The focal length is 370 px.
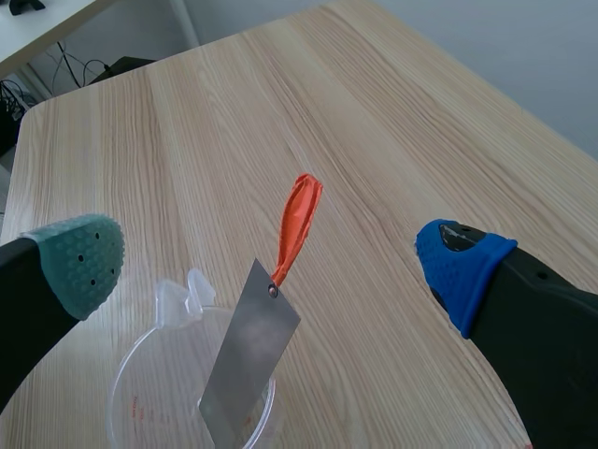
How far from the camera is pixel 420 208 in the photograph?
34.6 cm

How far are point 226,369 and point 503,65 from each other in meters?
0.898

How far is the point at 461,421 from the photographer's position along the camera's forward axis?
0.781ft

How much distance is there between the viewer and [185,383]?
0.284 meters

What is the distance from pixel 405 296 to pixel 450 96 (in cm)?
26.9

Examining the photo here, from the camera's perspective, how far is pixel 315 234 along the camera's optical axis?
1.142 feet

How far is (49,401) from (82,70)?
1.468m

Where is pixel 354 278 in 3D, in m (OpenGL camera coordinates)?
(0.042, -0.048, -0.314)

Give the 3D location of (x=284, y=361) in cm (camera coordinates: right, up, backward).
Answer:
(-1.6, -10.7, -28.2)

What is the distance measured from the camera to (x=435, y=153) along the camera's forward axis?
0.384m

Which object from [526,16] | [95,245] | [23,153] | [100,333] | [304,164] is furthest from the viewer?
[526,16]

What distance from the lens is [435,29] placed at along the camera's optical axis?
32.63 inches

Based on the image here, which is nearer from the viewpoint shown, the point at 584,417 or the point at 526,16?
the point at 584,417

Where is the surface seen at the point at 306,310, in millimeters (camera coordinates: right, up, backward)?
(1, -73, -304)

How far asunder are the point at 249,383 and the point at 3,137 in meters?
1.576

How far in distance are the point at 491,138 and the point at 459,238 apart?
0.342 meters

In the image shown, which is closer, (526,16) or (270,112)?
(270,112)

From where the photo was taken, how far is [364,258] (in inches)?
12.75

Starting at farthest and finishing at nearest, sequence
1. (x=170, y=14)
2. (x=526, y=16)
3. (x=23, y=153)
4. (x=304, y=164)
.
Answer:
(x=170, y=14)
(x=526, y=16)
(x=23, y=153)
(x=304, y=164)

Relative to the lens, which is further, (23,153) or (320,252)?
(23,153)

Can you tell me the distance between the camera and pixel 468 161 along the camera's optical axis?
37.0cm

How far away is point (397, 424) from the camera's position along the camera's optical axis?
24.3 cm

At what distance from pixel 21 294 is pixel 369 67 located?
50.3 centimetres
